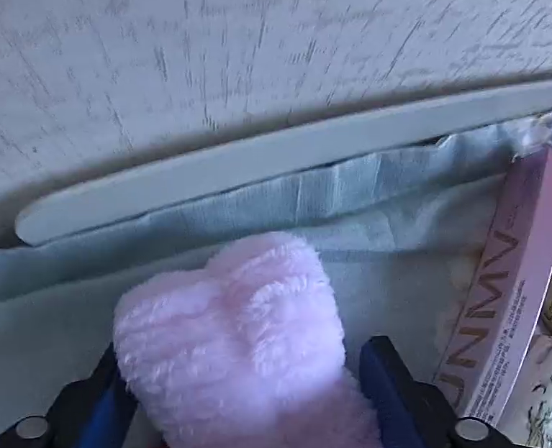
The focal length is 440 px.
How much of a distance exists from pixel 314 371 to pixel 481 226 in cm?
8.9

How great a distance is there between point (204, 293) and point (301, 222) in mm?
51

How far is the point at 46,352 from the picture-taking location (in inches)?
4.71

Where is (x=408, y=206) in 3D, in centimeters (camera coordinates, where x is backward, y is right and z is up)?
(-14.4, 4.4, 0.6)

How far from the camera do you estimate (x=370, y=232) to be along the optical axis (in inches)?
5.57

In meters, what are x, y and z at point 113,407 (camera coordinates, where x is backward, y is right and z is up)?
(-0.086, -0.036, -0.040)

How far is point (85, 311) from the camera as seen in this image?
12.5 cm

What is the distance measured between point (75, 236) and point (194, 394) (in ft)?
0.213

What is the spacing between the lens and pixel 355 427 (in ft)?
0.308

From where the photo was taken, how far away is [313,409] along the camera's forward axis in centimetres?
9.4

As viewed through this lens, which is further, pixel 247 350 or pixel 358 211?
pixel 358 211

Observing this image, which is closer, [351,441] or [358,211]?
[351,441]

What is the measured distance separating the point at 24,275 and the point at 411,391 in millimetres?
117

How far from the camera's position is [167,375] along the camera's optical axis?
0.089m

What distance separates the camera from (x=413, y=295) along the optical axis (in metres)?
0.140

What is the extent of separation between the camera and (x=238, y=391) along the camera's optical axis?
0.090m

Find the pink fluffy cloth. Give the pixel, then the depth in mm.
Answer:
[247, 402], 90 mm

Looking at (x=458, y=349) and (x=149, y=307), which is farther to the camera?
(x=458, y=349)
